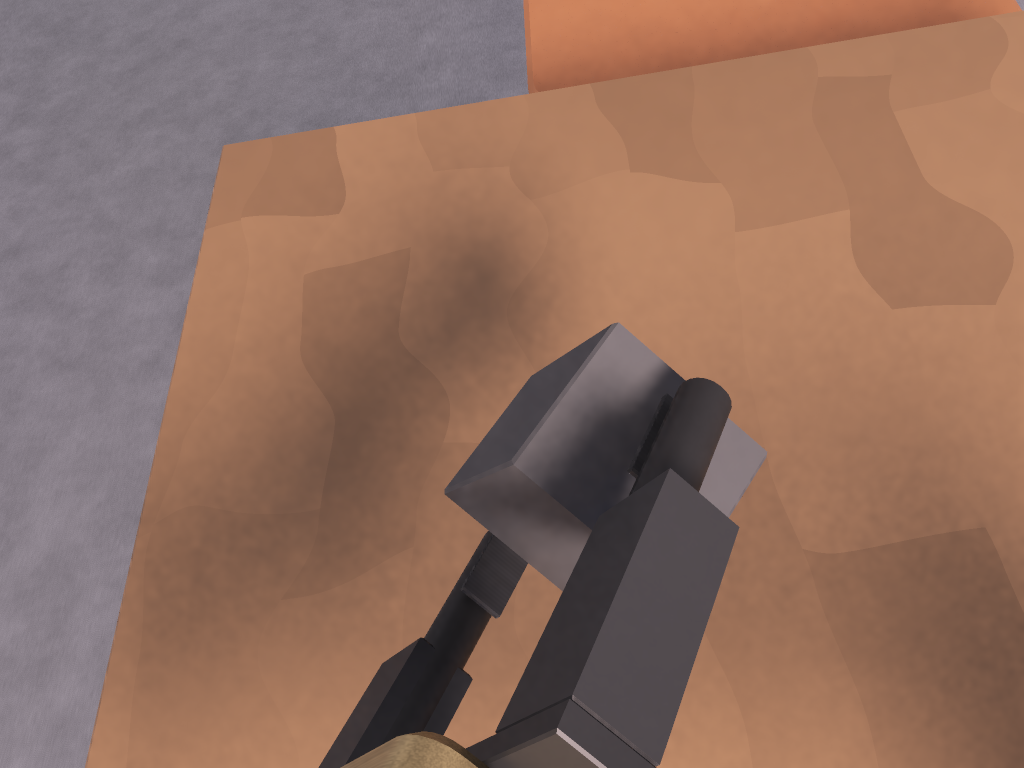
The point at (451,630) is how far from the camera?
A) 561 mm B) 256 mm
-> B) 256 mm
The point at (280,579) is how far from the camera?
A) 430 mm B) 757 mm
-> A) 430 mm
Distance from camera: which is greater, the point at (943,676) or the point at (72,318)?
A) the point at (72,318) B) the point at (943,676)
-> A) the point at (72,318)
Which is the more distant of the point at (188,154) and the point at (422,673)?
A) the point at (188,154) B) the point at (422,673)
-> A) the point at (188,154)
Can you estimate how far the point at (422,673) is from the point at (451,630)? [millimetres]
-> 14 mm.
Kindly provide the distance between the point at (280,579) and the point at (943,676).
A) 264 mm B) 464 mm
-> A) 264 mm
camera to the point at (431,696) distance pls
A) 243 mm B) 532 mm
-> A) 243 mm
